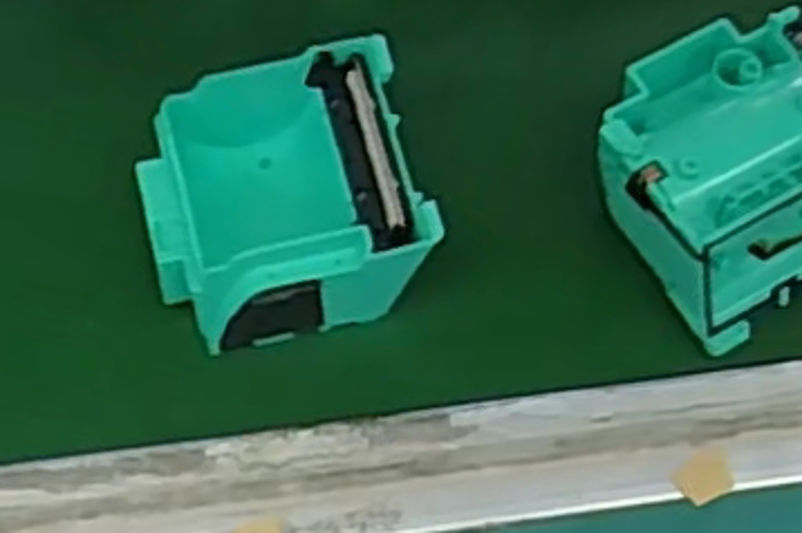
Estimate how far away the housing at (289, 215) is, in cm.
39.2
